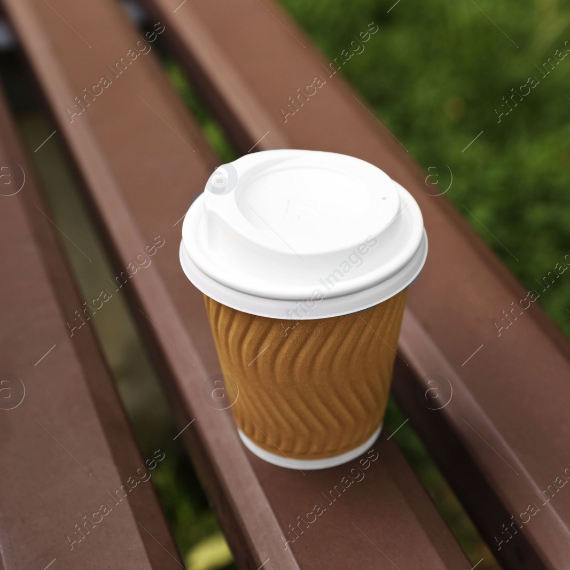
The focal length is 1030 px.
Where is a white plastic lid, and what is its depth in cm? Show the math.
Location: (303, 235)
Edge pixels: (183, 235), (424, 235)
Apparent span = 424 - 183 = 241 px
Real span ≈ 8.3 cm
Depth = focal length * real span / apparent span = 1030 * 8.3 / 241 = 35.5 cm
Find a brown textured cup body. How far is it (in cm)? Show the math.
Location: (309, 376)
Edge pixels: (225, 377), (391, 374)
Apparent span = sqrt((391 - 225)^2 + (377 - 374)^2) = 166 px
Real span ≈ 6.2 cm
Depth = focal length * real span / apparent span = 1030 * 6.2 / 166 = 38.5 cm
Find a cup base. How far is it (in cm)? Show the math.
Location: (310, 462)
Edge pixels: (256, 455), (370, 447)
Apparent span = sqrt((370 - 256)^2 + (455 - 447)^2) = 114 px
Real span ≈ 4.7 cm
Depth = focal length * real span / apparent span = 1030 * 4.7 / 114 = 42.5 cm
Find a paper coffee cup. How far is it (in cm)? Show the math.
Location: (305, 296)
Edge pixels: (295, 150), (315, 468)
Apparent span = sqrt((315 - 295)^2 + (468 - 150)^2) = 319 px
Real span ≈ 11.3 cm
Depth = focal length * real span / apparent span = 1030 * 11.3 / 319 = 36.5 cm
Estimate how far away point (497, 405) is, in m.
0.429
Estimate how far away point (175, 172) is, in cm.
53.8
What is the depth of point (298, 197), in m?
0.368
